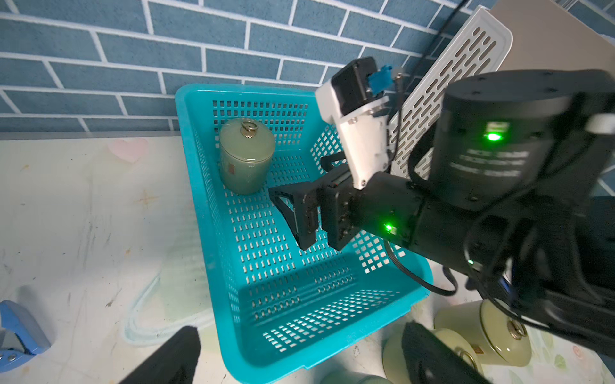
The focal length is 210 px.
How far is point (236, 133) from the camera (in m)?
0.31
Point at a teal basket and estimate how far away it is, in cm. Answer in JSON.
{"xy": [298, 303], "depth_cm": 31.5}
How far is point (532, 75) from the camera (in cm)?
10.5
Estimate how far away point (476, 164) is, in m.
0.11
